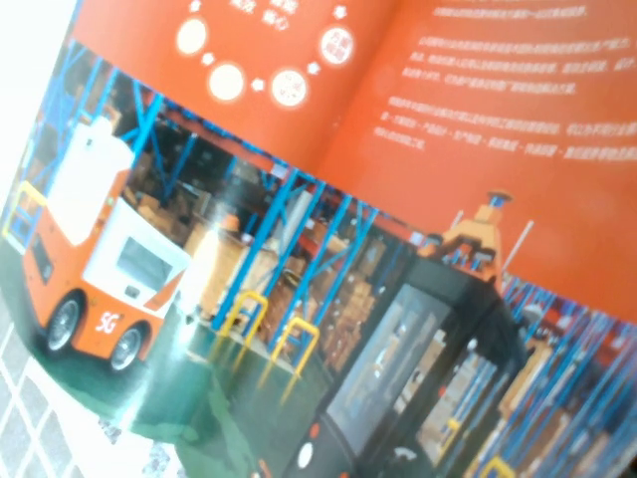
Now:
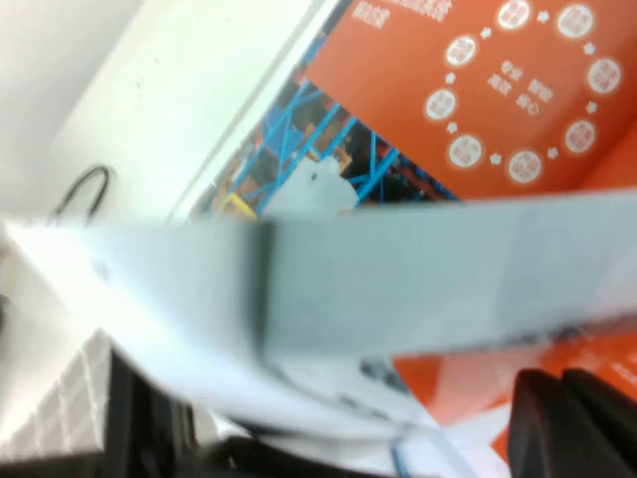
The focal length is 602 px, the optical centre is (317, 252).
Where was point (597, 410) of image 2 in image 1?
on the gripper
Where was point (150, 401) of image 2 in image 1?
out of view
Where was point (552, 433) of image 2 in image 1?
on the gripper
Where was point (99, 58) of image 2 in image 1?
out of view
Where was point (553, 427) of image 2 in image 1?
on the gripper
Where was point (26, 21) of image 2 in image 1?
out of view
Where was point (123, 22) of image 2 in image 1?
out of view
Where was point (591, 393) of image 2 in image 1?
on the gripper
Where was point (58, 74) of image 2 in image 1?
out of view
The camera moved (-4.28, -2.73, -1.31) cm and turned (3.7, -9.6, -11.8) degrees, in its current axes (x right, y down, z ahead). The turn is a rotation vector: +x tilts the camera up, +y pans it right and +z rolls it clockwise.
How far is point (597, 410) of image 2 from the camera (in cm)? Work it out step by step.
Match in image 1: it moves with the camera, so can't triangulate
Depth ≈ 9.8 cm
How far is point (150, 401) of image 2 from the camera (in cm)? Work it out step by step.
Match in image 1: out of view, so can't triangulate
Depth ≈ 18.2 cm
